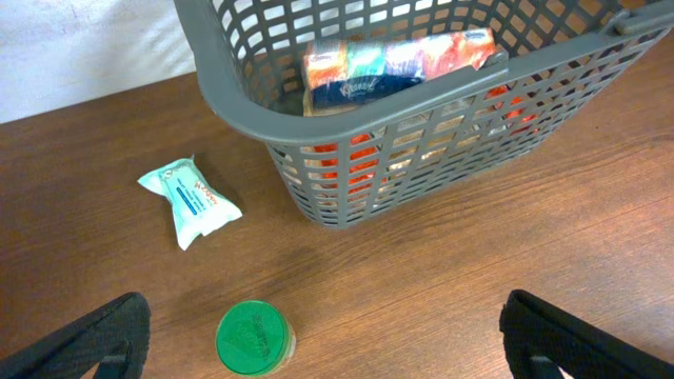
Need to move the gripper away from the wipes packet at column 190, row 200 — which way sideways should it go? right
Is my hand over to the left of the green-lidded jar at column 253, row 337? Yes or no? no
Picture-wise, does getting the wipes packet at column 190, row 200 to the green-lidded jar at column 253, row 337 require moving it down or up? down
